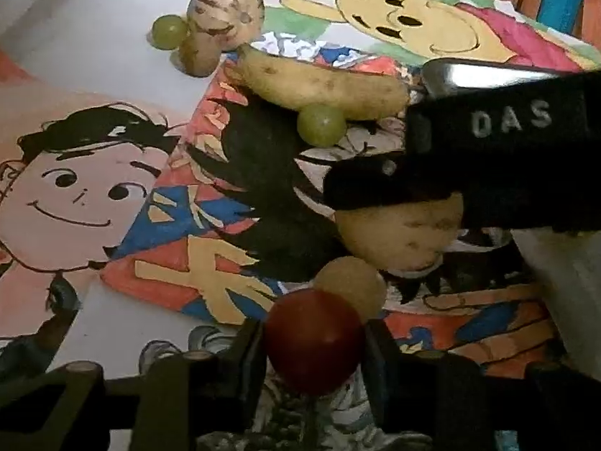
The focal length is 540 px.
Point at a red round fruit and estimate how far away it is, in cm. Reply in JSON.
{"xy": [313, 336], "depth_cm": 13.3}
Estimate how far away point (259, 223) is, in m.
0.230
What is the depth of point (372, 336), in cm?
12.5
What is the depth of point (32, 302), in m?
0.174
